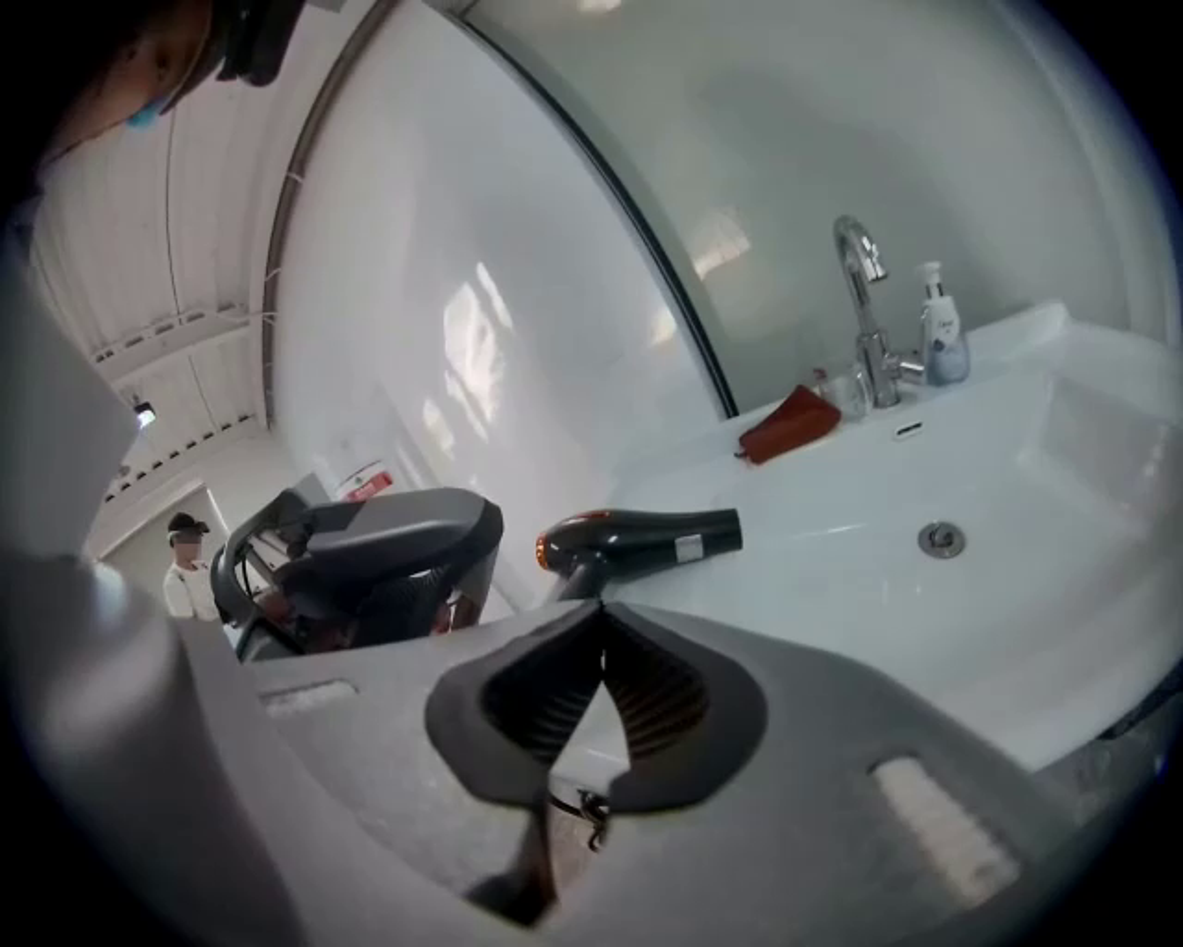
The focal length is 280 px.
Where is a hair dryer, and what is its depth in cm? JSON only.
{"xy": [638, 542], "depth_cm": 30.0}
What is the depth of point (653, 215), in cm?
51.0
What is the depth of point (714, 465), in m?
0.497
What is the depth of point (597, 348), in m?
0.548
